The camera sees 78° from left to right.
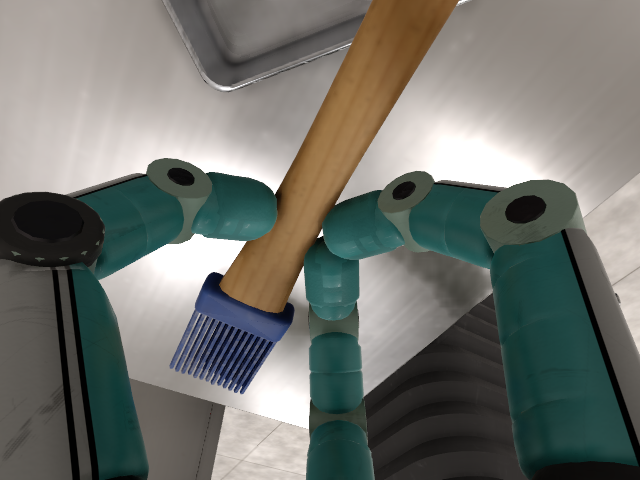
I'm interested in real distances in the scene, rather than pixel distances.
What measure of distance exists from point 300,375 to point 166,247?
0.171 meters

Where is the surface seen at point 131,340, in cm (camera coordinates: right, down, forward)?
(-15.5, 8.2, 32.4)

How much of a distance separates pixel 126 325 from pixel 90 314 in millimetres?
282

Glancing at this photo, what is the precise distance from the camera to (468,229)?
0.279 feet

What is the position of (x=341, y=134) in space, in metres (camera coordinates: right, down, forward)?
(0.006, -0.027, 0.102)

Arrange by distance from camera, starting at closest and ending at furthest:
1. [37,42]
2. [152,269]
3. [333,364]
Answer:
[333,364], [37,42], [152,269]

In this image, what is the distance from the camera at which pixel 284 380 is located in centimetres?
36.0

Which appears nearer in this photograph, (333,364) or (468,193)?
(468,193)

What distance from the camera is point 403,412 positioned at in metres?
0.575

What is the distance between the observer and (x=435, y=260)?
269 millimetres

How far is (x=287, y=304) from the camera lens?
15.2 centimetres

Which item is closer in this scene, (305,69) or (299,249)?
(299,249)

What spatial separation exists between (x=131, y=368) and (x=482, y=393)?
465mm

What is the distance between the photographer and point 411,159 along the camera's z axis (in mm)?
222

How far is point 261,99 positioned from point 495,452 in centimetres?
50.7

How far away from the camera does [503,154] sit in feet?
0.722

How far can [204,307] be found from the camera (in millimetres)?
146

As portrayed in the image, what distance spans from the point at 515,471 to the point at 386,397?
0.639 feet

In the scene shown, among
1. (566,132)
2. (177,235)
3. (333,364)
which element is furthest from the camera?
(566,132)

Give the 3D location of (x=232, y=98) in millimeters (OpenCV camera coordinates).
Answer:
(-45, -72, 201)

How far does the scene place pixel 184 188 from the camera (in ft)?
0.316

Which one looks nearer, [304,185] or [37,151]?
[304,185]

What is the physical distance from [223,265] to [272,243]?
0.156 meters
